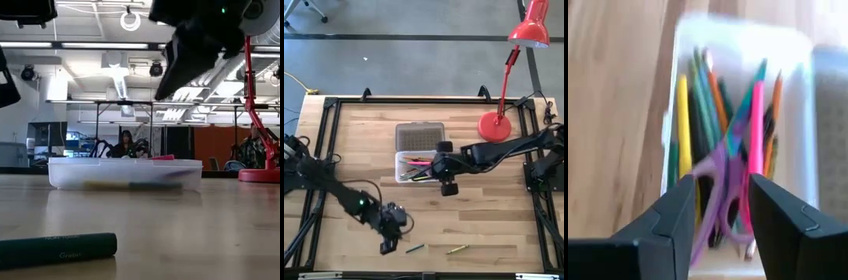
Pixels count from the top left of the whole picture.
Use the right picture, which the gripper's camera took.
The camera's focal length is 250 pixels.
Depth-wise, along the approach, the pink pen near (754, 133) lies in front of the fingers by 108 mm.
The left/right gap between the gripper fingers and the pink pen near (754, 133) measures 40 mm to the right.
